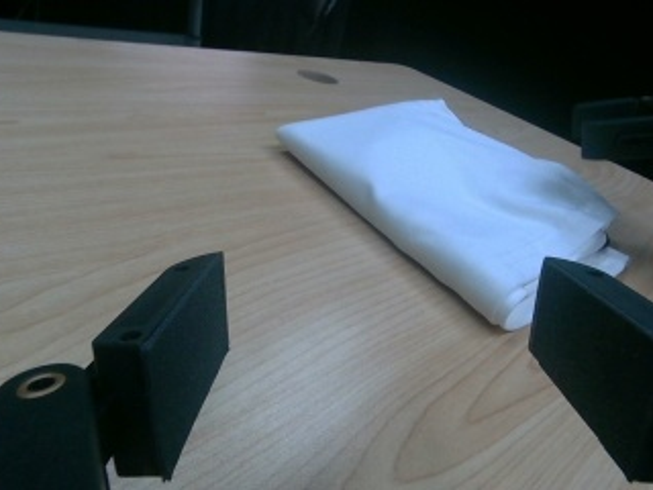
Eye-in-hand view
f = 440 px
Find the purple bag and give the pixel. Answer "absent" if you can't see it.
absent
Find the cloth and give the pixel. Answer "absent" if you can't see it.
<445, 199>
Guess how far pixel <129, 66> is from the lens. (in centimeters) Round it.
39 centimetres.
